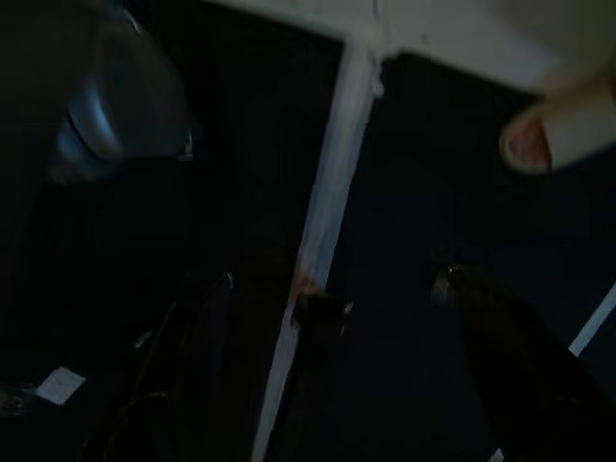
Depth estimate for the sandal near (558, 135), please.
53.3 cm

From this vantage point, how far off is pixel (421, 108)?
54.8 cm

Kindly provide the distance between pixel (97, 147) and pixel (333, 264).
44.3 cm

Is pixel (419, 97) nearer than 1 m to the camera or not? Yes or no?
Yes

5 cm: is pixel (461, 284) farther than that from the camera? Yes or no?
Yes

